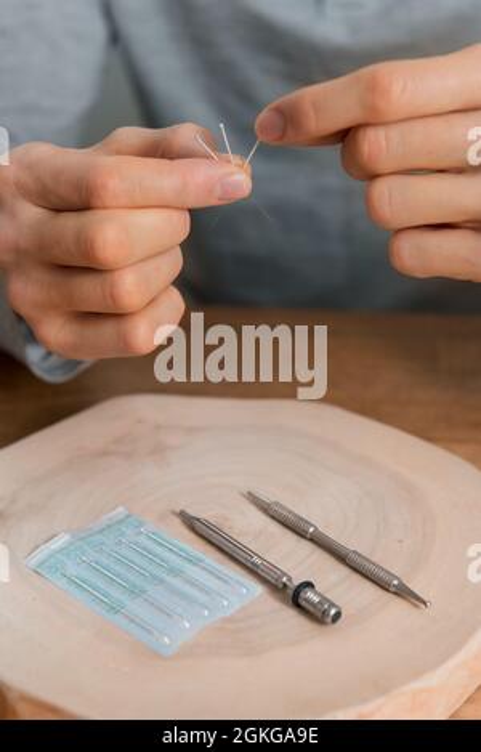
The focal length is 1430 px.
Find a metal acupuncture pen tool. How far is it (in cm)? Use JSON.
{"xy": [335, 547], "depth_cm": 63.3}
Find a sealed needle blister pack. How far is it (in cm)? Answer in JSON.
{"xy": [141, 579], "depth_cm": 62.1}
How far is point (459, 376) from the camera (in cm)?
81.5
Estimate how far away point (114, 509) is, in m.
0.67
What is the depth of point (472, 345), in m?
0.85
